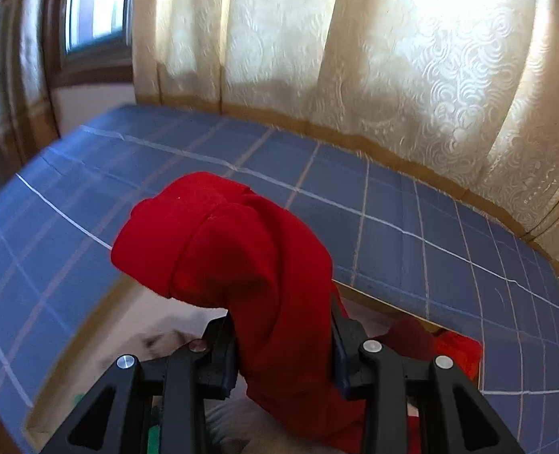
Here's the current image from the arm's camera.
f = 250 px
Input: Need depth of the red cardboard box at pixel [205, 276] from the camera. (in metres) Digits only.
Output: No red cardboard box in view
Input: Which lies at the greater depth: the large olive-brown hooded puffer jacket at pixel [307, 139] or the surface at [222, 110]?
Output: No large olive-brown hooded puffer jacket in this image
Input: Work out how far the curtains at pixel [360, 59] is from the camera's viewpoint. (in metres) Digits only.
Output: 0.282
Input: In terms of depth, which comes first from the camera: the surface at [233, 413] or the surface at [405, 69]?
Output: surface at [233, 413]
